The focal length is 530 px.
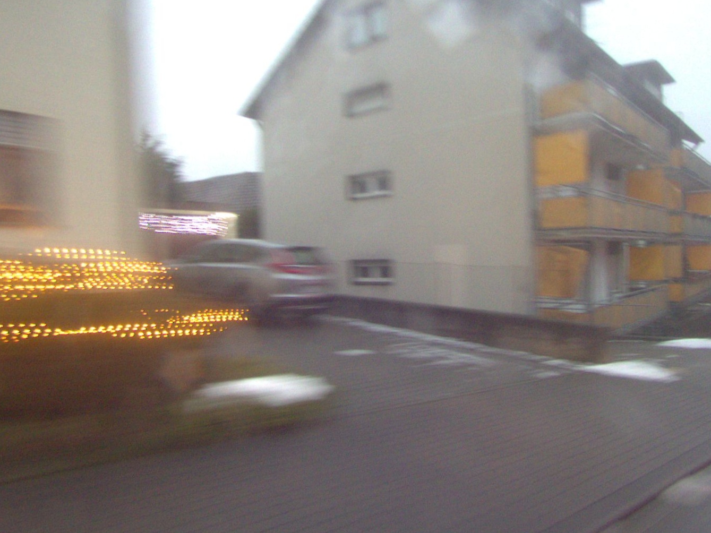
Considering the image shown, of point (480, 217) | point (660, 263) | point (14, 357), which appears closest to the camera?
point (14, 357)

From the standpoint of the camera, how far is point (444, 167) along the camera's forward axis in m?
15.7

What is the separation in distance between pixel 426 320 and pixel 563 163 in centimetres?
632

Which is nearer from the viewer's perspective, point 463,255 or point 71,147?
point 71,147

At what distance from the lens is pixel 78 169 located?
6.47m

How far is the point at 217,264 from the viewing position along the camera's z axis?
1084 centimetres

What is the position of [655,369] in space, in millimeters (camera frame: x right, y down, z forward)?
(4431, 1458, 7776)

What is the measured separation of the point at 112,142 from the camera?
6770 mm

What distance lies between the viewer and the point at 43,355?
343cm

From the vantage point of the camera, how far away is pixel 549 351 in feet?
28.5

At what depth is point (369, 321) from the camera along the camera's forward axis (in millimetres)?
11512

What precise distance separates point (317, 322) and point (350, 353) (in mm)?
3128

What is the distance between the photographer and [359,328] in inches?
405

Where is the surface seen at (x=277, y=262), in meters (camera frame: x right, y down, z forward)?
(-1.47, -0.07, 10.03)

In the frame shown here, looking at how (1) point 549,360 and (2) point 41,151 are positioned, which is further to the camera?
(1) point 549,360

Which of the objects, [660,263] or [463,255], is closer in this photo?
[463,255]

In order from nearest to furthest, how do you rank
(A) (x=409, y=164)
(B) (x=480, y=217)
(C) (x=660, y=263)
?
1. (B) (x=480, y=217)
2. (A) (x=409, y=164)
3. (C) (x=660, y=263)

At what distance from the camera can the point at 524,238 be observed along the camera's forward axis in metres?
14.2

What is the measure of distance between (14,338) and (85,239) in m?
3.49

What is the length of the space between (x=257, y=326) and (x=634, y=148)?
14.2 meters

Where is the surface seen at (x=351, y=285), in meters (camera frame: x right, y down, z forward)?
(-0.12, 0.63, 18.43)

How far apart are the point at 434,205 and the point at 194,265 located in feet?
25.4

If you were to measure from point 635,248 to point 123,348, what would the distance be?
21.2m
